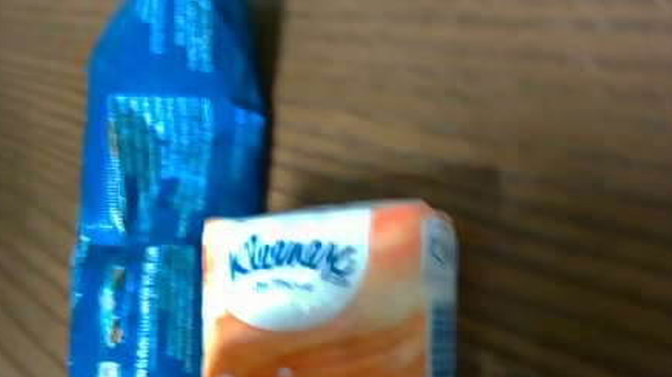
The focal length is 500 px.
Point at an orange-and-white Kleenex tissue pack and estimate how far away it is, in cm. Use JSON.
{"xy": [329, 288], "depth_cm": 9.5}
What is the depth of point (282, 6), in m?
0.145
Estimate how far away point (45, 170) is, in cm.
19.7
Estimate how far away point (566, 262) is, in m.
0.103
